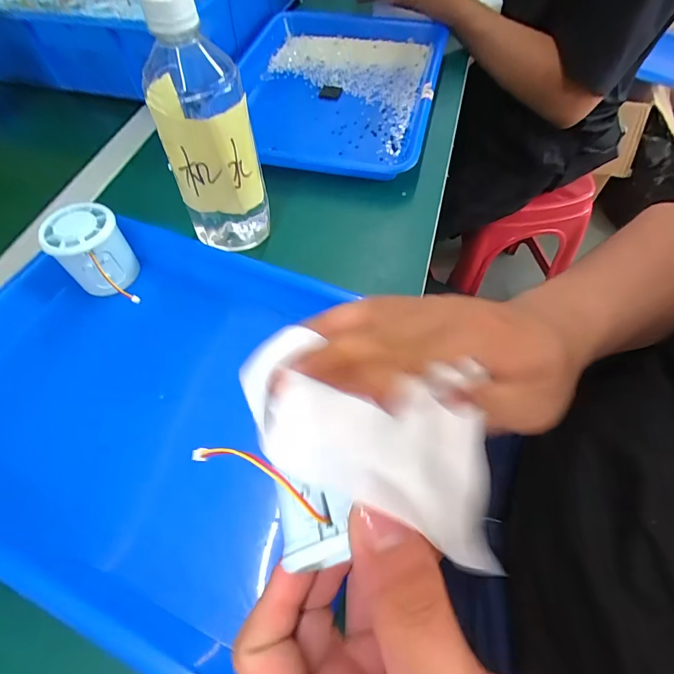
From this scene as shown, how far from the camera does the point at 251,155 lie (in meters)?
0.303

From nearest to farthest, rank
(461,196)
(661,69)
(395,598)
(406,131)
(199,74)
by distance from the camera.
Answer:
(395,598), (199,74), (406,131), (461,196), (661,69)

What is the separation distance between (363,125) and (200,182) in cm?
24.8

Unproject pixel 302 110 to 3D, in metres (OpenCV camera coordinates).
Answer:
(-0.042, -0.272, 0.472)

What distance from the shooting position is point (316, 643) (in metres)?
0.161

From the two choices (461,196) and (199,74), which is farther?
(461,196)

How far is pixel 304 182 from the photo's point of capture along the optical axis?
16.32 inches

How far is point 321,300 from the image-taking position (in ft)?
1.012

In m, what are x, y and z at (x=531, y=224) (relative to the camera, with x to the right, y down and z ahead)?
(0.410, -0.237, 0.829)

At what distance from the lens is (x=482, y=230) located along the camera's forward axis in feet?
2.743

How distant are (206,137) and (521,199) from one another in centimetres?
69.7

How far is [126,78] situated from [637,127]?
1.223 metres

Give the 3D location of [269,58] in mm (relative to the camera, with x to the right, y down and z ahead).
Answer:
(-93, -381, 538)

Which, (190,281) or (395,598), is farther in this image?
(190,281)

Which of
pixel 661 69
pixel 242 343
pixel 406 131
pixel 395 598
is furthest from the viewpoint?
pixel 661 69

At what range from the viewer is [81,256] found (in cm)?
30.0

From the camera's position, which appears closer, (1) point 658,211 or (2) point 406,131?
(1) point 658,211

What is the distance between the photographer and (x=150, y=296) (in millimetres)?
350

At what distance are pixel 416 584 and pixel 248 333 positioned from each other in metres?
0.248

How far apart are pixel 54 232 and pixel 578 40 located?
0.568 meters

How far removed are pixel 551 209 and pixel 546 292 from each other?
70.2 centimetres

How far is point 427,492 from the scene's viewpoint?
5.25 inches

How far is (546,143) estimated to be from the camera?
646mm
